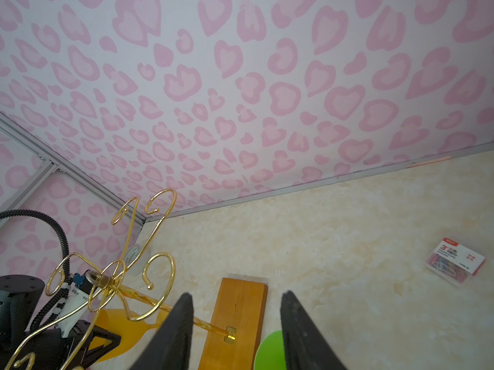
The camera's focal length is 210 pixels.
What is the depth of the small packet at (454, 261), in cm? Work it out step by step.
Physical span ≈ 5.9 cm
Edges: (445, 279), (463, 245)
Span in the image = sqrt((463 - 445)^2 + (279 - 245)^2) = 38 px
Depth = focal length * physical span / span in the image = 210 * 5.9 / 38 = 32.6 cm
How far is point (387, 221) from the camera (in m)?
0.426
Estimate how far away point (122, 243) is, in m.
0.908
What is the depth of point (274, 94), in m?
0.445
